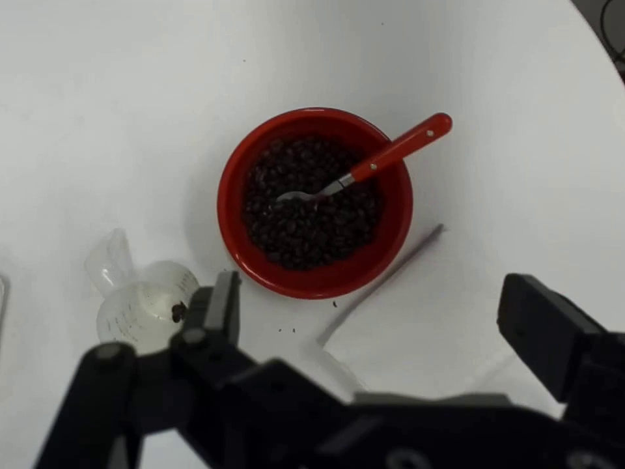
Please tell me the depth of the bowl located at [310, 284] as seen from the camera. If it isn't there, say "skip".

17 inches

depth of the spot at pixel [622, 123]

18 inches

